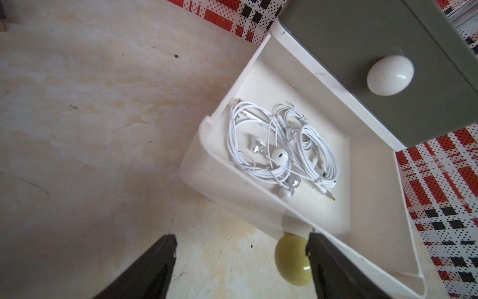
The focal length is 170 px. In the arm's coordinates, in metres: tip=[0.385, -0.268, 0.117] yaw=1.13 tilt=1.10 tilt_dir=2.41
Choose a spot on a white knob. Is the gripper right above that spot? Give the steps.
White knob: at (390, 74)
Where the gripper would land: (191, 250)
Error right in the image ~ 0.088 m
Error up in the image ~ 0.106 m
Image right, in the arm's axes = (cos(yaw), sin(yaw)) = (cos(1.13), sin(1.13)) = (0.427, 0.904)
Image up, in the arm's axes = (-sin(yaw), cos(yaw)) = (-0.904, 0.427)
Move = error right * image right + error up * image up = 0.088 * (0.427, 0.904) + 0.106 * (-0.904, 0.427) = (-0.058, 0.125) m
Goal = tip + move = (0.385, -0.268) + (-0.058, 0.125) = (0.327, -0.143) m
Length of the move = sqrt((-0.058)**2 + 0.125**2) = 0.138 m
Lined up (within 0.02 m)? 0.138 >= 0.02, so no
